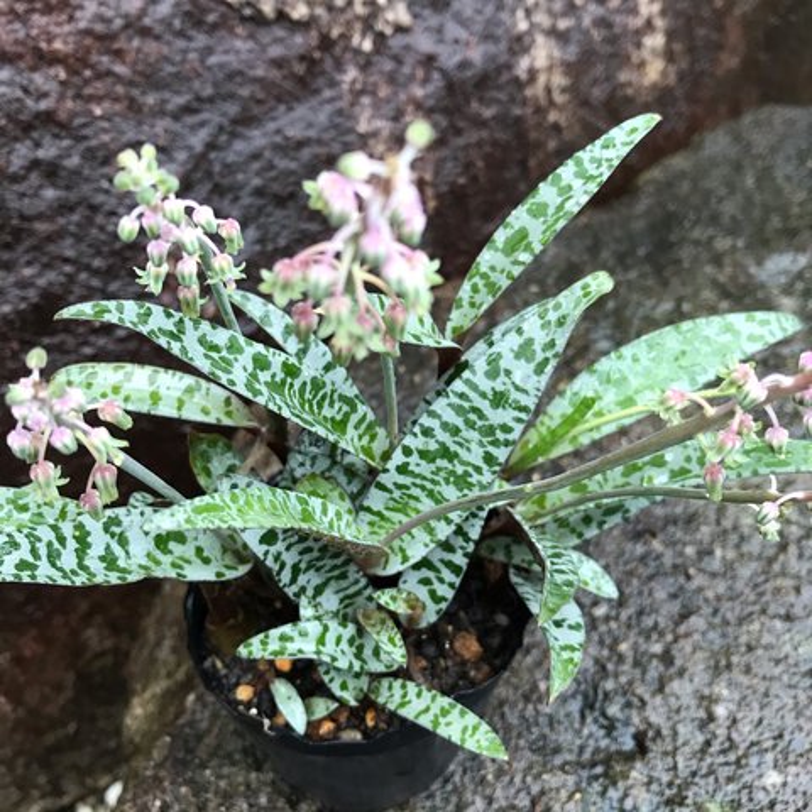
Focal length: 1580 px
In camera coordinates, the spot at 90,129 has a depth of 41.7 cm.
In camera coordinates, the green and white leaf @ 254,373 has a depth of 36.4 cm.
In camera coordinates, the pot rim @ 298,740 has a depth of 40.1 cm.
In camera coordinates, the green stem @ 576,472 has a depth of 34.0 cm.
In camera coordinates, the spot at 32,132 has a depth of 40.8 cm.
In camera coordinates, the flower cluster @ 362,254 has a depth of 26.9 cm.
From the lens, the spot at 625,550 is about 48.2 cm away.
